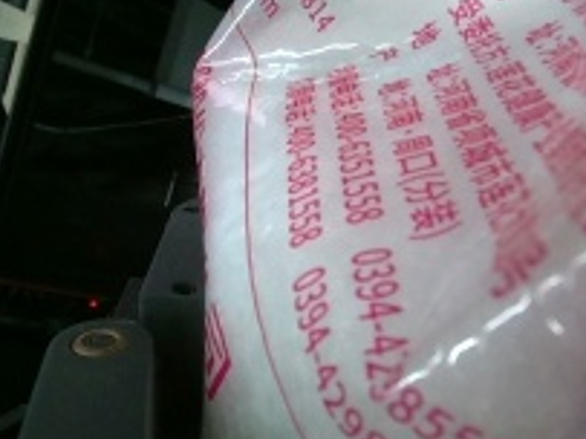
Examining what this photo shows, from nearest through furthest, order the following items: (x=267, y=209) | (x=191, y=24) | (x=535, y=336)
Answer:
(x=535, y=336) < (x=267, y=209) < (x=191, y=24)

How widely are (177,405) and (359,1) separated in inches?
2.58

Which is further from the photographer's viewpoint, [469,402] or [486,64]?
[486,64]

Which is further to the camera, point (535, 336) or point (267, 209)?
point (267, 209)

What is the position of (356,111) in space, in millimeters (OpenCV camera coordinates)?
(9, -15, 87)

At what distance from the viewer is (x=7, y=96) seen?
147.3 cm

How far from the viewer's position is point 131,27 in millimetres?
1899

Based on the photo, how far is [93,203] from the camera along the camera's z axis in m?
1.658

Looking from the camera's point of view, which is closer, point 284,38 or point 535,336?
point 535,336

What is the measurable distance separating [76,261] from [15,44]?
638 millimetres

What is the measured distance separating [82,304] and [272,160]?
6.674 feet

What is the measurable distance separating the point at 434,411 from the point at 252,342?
2.4 centimetres

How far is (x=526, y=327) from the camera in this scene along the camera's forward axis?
61 millimetres

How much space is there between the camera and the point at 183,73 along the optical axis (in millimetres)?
1645

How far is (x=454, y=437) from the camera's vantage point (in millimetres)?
62

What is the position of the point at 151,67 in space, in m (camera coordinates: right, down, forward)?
(-0.389, -0.414, 1.728)

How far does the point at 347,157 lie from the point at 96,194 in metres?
1.631

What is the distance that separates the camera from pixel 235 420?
76 mm

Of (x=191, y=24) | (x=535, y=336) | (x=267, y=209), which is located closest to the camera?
(x=535, y=336)

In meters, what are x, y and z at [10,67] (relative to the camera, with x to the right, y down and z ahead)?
(-0.703, -0.375, 1.555)

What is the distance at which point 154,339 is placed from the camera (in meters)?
0.087

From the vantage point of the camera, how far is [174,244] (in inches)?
4.17
